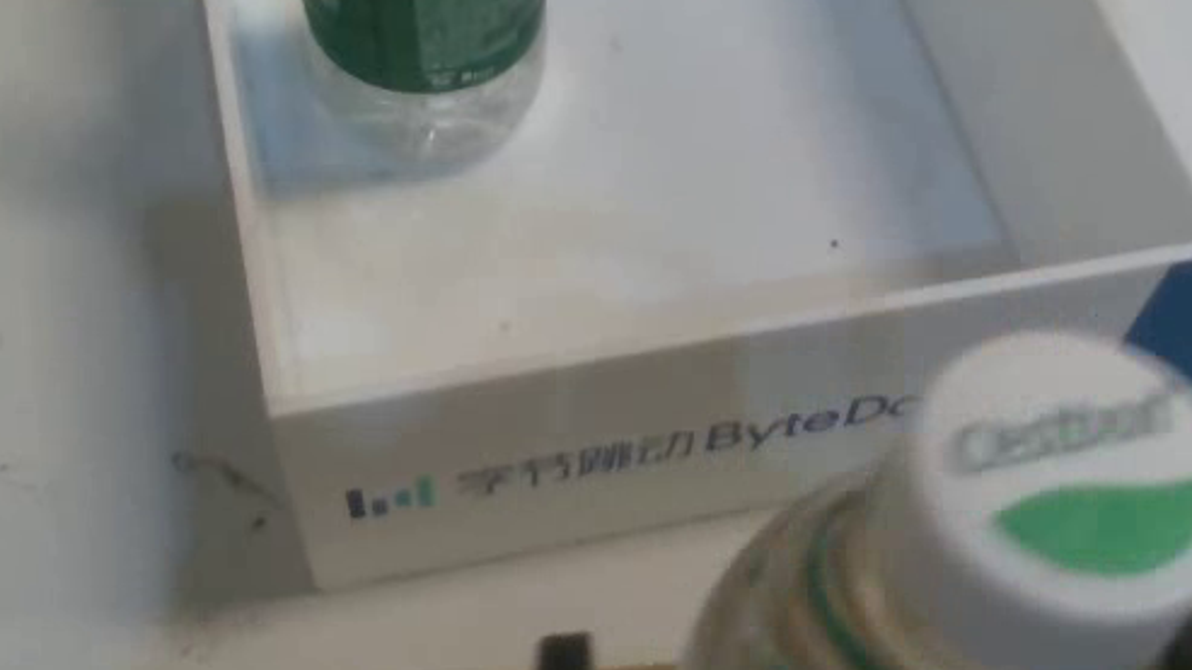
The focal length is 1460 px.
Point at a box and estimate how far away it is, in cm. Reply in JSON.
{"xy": [779, 189], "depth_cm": 39.7}
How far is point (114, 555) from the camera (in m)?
0.34
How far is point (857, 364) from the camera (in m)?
0.30
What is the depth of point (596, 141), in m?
0.40
